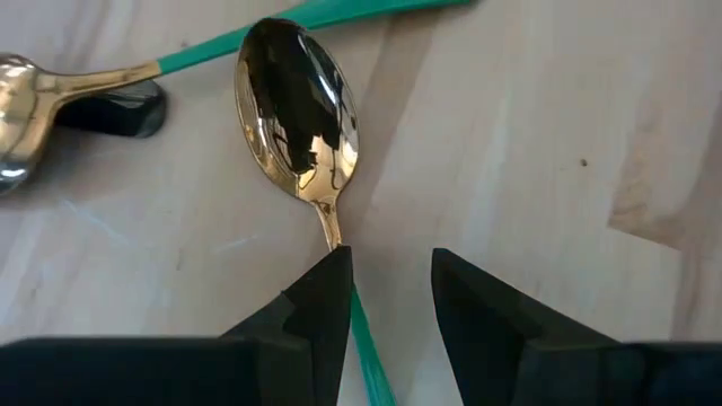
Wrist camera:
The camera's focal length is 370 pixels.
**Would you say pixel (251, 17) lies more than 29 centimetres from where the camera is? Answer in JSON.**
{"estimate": false}

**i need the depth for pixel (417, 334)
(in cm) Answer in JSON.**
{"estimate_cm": 11.5}

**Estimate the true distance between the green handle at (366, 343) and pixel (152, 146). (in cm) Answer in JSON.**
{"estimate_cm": 9.5}

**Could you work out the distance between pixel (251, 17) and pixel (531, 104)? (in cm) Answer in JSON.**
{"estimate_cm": 9.9}

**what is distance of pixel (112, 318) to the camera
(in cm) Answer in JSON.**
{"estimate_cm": 11.7}

